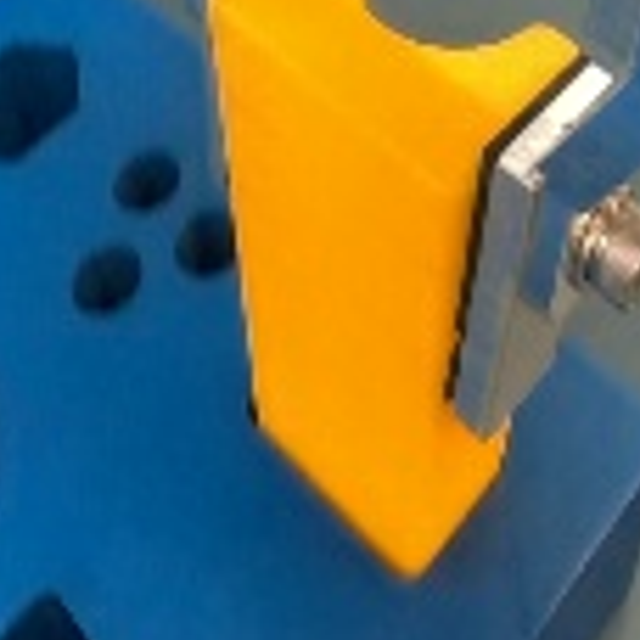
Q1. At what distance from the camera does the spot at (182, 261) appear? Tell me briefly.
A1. Maybe 22.9 centimetres.

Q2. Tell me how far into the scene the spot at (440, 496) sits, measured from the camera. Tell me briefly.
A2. Looks like 15.8 centimetres.

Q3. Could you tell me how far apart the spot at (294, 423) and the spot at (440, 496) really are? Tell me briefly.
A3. That's roughly 3.2 centimetres.

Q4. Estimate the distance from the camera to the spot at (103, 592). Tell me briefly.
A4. I'd estimate 17.7 centimetres.

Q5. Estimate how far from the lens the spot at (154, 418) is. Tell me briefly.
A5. Depth: 19.8 centimetres.

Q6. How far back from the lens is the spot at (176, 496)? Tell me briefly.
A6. Approximately 18.6 centimetres.

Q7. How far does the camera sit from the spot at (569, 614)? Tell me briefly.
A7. Depth: 17.5 centimetres.

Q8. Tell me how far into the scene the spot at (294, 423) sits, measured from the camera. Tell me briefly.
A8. Looks like 17.3 centimetres.

